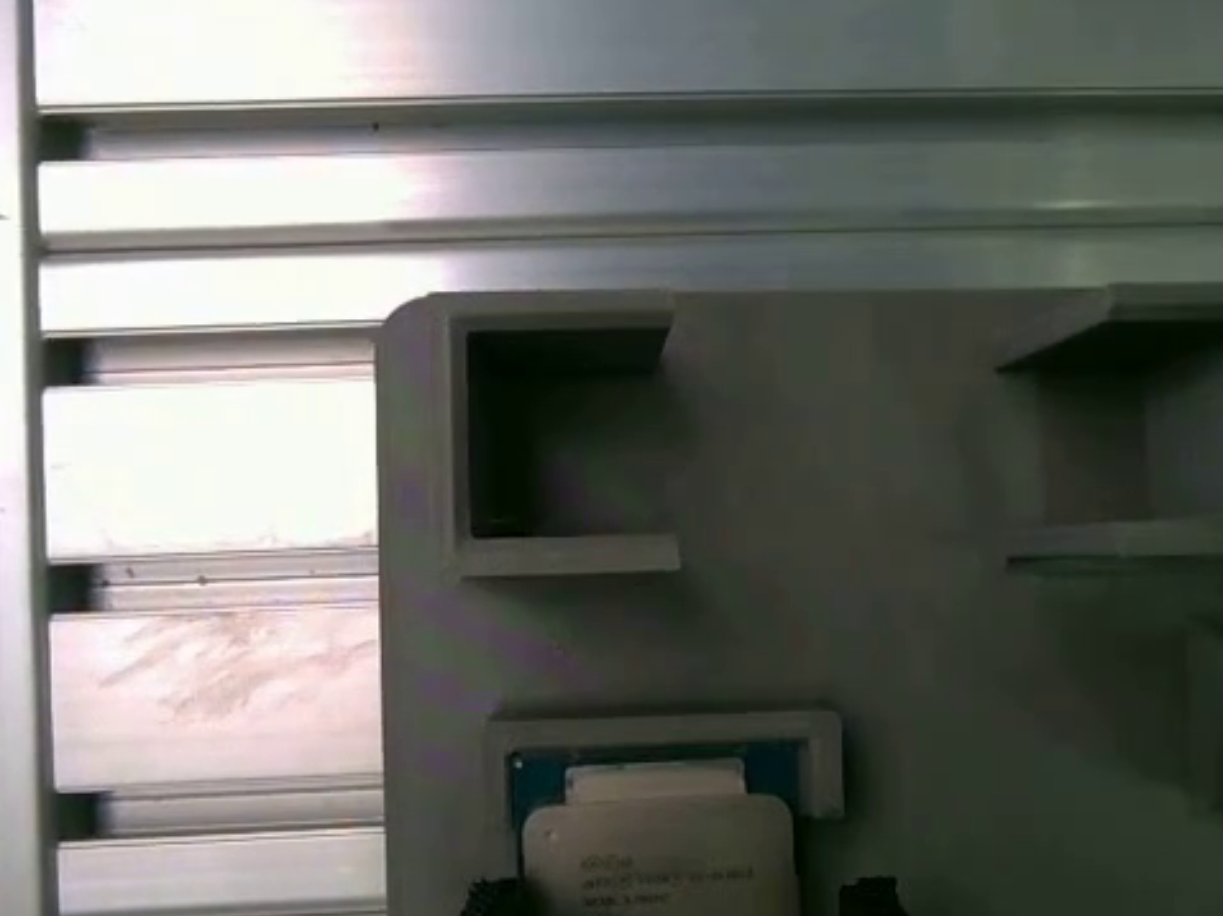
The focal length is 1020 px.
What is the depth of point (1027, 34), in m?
0.19
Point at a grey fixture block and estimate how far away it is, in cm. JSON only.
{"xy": [1183, 405], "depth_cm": 16.7}
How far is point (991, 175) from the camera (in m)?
0.19
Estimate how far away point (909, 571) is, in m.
0.18
